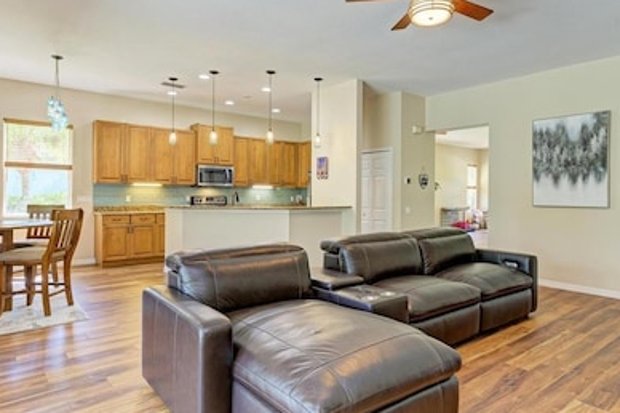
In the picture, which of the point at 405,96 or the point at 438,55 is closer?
the point at 438,55

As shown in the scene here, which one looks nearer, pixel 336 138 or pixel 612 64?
pixel 612 64

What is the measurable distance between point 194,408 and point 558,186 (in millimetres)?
5220

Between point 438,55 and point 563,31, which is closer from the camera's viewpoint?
point 563,31

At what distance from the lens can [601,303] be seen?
15.2 ft

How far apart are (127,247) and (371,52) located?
16.5 feet

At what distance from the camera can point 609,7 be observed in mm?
3510

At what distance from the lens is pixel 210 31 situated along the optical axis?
14.1 feet

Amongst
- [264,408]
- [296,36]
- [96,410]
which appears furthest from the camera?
[296,36]

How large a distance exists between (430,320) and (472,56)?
11.1ft

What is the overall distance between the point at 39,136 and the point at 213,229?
3441 millimetres

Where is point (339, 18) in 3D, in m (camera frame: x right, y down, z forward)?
(0.29, -1.80, 3.92)

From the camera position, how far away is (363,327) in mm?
2158

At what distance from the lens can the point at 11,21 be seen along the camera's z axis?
4.20 meters

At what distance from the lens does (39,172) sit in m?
6.88

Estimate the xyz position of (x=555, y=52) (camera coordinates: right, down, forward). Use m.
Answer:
(2.88, -1.81, 4.69)

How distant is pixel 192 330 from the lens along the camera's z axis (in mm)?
2066

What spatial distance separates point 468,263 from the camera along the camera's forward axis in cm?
437

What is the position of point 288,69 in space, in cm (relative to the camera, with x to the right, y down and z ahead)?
(-27, -187, 566)

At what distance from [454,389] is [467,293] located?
4.75 feet

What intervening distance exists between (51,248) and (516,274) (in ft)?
14.8

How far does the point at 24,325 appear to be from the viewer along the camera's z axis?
391 cm

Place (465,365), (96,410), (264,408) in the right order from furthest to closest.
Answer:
(465,365) → (96,410) → (264,408)
